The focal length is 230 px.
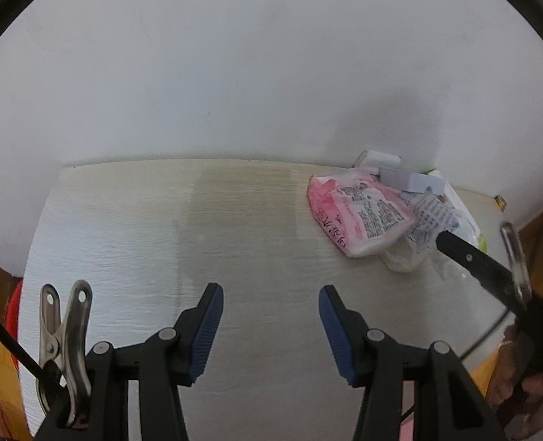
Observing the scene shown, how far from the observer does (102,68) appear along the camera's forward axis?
0.162 metres

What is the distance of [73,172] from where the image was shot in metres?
0.242

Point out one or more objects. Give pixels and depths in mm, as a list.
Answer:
- pink printed packet [355, 214]: 277 mm
- pale wooden table [165, 236]: 230 mm

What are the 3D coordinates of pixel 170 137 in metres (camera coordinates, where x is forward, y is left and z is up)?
(0.271, 0.132, 0.109)

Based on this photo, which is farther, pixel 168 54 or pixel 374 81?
pixel 374 81

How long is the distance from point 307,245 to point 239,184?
0.371 ft

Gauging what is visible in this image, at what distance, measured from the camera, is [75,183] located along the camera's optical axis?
234mm

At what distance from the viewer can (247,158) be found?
32.2 centimetres

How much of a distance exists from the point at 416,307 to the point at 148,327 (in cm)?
31.5

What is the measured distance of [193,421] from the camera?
0.456 ft

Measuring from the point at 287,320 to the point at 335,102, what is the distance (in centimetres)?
26.0

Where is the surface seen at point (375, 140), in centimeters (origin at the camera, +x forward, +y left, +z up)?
(32.1, -16.0, 12.5)

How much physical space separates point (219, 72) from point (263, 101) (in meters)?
0.064

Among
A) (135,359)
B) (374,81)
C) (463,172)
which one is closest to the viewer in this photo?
(135,359)

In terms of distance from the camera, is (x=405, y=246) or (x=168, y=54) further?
(x=405, y=246)

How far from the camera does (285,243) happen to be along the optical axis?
25.9 centimetres

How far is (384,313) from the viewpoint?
23.7 cm

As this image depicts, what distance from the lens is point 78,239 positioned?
19.9 centimetres
